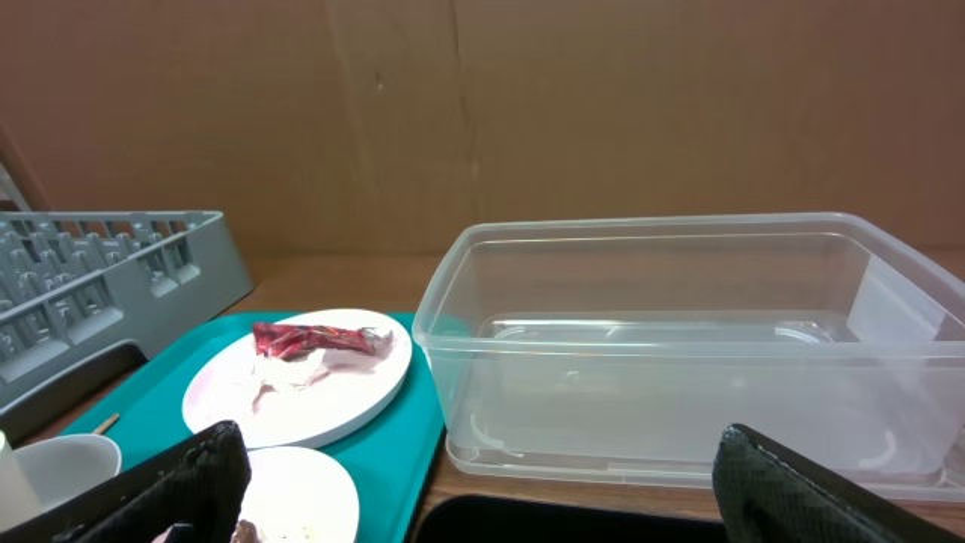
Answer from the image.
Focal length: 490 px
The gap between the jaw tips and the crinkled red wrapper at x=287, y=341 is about 39.4 centimeters.
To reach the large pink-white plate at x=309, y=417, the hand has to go left.
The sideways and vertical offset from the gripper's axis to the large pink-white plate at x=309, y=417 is 13.2 centimeters to the left and 19.0 centimeters down.
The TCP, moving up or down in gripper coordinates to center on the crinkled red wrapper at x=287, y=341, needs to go 17.4 centimeters down.
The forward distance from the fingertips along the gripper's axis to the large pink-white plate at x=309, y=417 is 22.4 centimeters.
